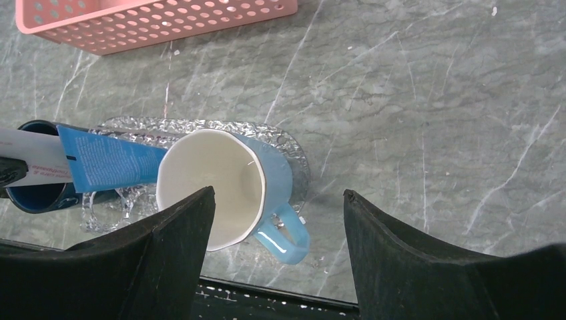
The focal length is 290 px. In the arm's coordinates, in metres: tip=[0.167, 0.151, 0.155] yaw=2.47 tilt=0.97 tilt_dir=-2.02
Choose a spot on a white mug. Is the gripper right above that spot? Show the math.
White mug: pixel (215, 158)
Going straight down, the gripper lands at: (327, 186)
Gap right in the image ≈ -0.081 m
Gap up in the image ≈ 0.025 m
Image right, in the arm's axes = (cos(yaw), sin(yaw)) = (cos(2.47), sin(2.47)) = (-0.783, 0.622)
Image up, in the arm's axes = (-sin(yaw), cos(yaw)) = (-0.622, -0.783)
Move = gap right × image right + gap up × image up = -0.081 × (-0.783, 0.622) + 0.025 × (-0.622, -0.783) = (0.048, -0.070) m
Goal = tip + move = (0.167, 0.151) + (0.048, -0.070) = (0.215, 0.081) m
Length of the move = √(0.048² + (-0.070)²) = 0.085 m
Lined up (within 0.02 m)? 0.085 ≥ 0.02, so no
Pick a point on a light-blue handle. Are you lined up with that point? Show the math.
Light-blue handle: pixel (290, 251)
Going straight down, the gripper lands at: (327, 186)
Gap right in the image ≈ -0.007 m
Gap up in the image ≈ -0.040 m
Image right, in the arm's axes = (cos(yaw), sin(yaw)) = (cos(2.47), sin(2.47)) = (-0.783, 0.622)
Image up, in the arm's axes = (-sin(yaw), cos(yaw)) = (-0.622, -0.783)
Move = gap right × image right + gap up × image up = -0.007 × (-0.783, 0.622) + (-0.040) × (-0.622, -0.783) = (0.030, 0.027) m
Goal = tip + move = (0.167, 0.151) + (0.030, 0.027) = (0.197, 0.178) m
Length of the move = √(0.030² + 0.027²) = 0.040 m
Lined up (within 0.02 m)? 0.040 ≥ 0.02, so no
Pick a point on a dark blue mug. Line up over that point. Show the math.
Dark blue mug: pixel (44, 198)
Going straight down, the gripper lands at: (327, 186)
Gap right in the image ≈ -0.283 m
Gap up in the image ≈ -0.014 m
Image right, in the arm's axes = (cos(yaw), sin(yaw)) = (cos(2.47), sin(2.47)) = (-0.783, 0.622)
Image up, in the arm's axes = (-sin(yaw), cos(yaw)) = (-0.622, -0.783)
Move = gap right × image right + gap up × image up = -0.283 × (-0.783, 0.622) + (-0.014) × (-0.622, -0.783) = (0.230, -0.165) m
Goal = tip + move = (0.167, 0.151) + (0.230, -0.165) = (0.397, -0.014) m
Length of the move = √(0.230² + (-0.165)²) = 0.283 m
Lined up before the move (within 0.02 m)? 0.283 ≥ 0.02, so no
